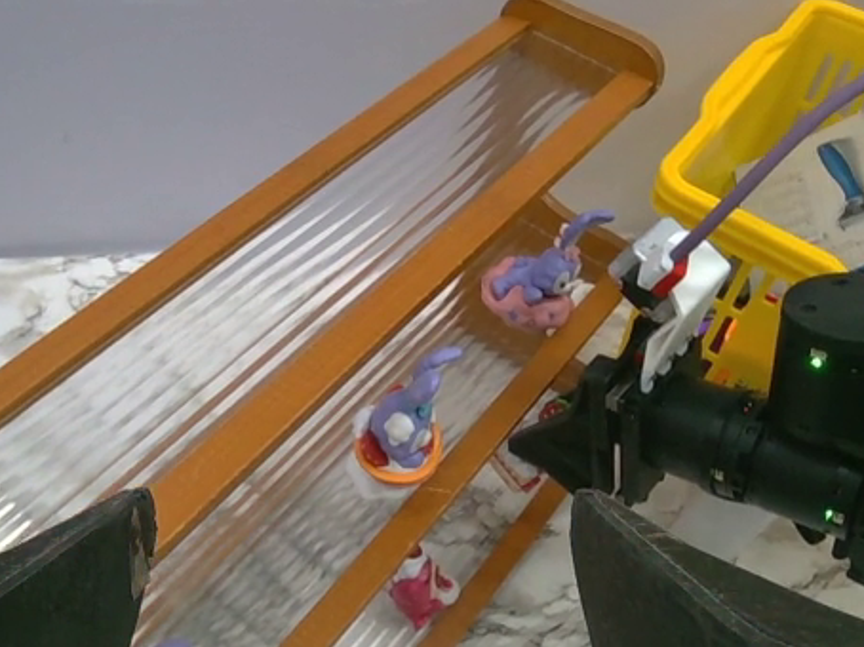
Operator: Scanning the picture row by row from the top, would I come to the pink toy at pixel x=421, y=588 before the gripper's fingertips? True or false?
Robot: false
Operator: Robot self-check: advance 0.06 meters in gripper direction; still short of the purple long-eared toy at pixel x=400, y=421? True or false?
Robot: true
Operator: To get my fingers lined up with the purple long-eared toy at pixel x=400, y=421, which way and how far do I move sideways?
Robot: right 0.011 meters
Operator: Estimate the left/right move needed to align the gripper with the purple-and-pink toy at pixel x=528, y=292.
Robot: right 0.093 meters
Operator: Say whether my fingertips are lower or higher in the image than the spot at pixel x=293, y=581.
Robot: higher
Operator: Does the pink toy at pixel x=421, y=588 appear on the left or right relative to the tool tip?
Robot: right
